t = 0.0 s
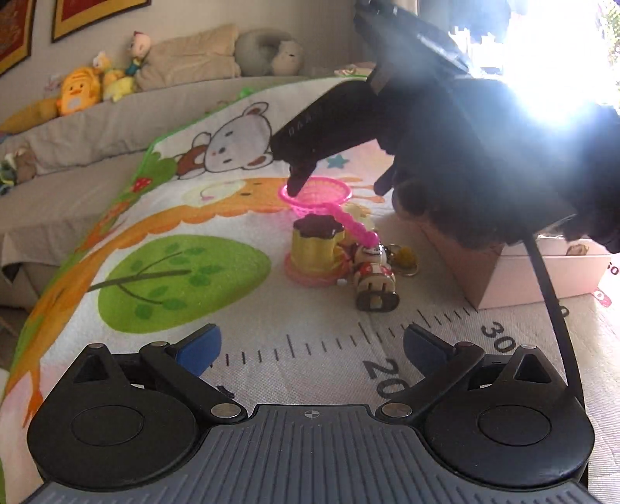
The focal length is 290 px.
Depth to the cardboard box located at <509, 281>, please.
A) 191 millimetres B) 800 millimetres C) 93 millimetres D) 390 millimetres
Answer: A
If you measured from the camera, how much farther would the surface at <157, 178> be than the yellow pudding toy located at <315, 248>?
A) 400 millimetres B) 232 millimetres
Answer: A
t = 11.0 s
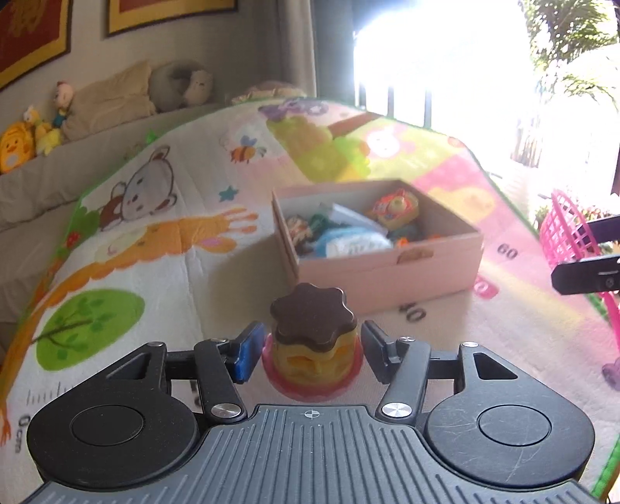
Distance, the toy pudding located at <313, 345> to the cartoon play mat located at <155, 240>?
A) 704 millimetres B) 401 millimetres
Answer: B
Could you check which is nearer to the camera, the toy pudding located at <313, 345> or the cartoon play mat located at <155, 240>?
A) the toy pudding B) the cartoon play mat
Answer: A
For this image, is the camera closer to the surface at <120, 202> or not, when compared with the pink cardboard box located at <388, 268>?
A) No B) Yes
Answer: A
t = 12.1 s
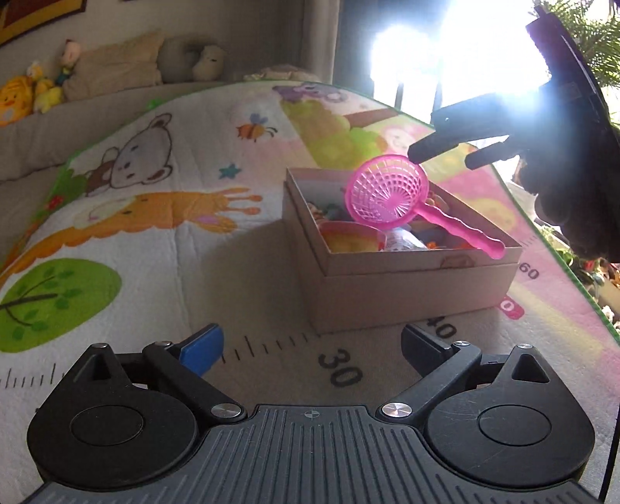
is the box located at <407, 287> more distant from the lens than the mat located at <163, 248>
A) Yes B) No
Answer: B
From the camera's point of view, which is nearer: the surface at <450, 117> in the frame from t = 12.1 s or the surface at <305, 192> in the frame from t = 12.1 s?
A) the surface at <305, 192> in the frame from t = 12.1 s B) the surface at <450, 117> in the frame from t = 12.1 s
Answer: B
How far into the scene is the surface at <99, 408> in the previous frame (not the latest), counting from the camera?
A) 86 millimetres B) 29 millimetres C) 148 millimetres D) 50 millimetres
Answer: D
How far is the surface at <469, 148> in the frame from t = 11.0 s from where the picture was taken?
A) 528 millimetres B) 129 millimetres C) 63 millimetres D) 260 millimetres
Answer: A
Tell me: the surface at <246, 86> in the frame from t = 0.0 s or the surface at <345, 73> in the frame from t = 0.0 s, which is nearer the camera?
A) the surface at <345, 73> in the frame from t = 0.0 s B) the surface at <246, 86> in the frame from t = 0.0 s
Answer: A
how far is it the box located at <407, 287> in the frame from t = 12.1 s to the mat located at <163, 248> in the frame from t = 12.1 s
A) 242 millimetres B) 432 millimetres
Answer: A
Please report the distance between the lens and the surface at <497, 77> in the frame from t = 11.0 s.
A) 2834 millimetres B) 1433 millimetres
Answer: B
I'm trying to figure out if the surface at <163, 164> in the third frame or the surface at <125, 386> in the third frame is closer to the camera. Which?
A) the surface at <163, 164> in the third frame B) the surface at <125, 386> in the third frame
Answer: B
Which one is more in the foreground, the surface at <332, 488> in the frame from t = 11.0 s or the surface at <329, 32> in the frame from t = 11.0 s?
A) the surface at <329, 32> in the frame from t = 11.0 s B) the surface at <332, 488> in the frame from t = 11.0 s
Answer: B
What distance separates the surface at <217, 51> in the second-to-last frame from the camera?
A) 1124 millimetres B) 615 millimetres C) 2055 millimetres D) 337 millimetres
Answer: A
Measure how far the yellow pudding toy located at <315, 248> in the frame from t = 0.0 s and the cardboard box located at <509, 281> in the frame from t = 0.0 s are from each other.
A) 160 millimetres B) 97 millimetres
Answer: A
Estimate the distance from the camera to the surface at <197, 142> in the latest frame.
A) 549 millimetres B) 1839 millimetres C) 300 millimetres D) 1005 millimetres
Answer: A
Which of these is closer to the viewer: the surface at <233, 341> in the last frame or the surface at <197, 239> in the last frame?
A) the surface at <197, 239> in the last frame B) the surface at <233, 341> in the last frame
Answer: B
